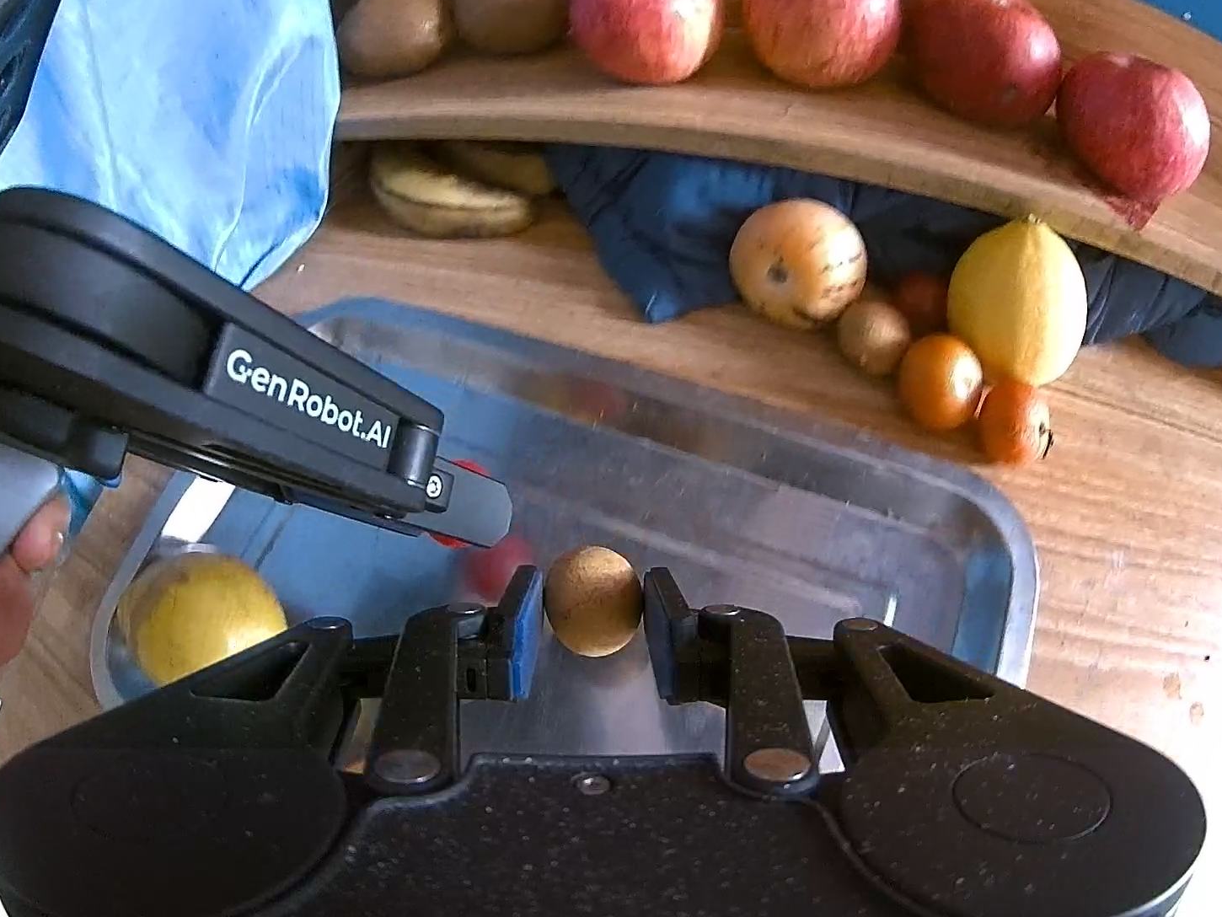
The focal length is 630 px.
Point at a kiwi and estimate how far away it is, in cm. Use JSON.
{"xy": [592, 600], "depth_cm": 13.6}
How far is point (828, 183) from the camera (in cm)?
21.7
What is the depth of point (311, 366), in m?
0.082
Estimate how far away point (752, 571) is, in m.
0.186
